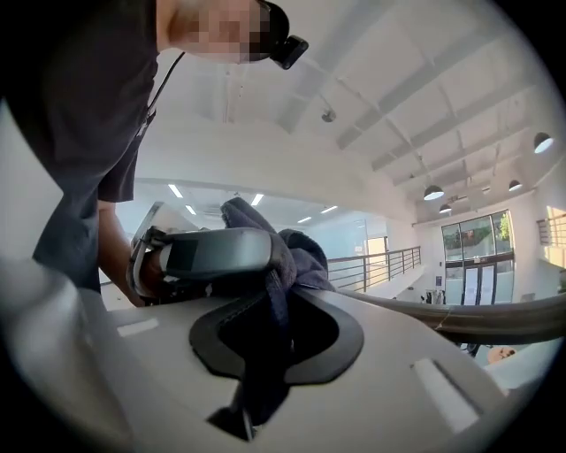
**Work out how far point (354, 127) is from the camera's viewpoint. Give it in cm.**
It's roughly 229.8 centimetres from the lens.

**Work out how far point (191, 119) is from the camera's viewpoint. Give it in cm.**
189.1 centimetres.

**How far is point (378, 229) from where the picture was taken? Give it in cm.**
Maybe 459.8 centimetres.

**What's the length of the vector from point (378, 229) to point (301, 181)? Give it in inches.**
Approximately 162.9 inches.

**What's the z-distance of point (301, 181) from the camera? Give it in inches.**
About 100.4 inches.

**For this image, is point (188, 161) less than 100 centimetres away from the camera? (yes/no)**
no

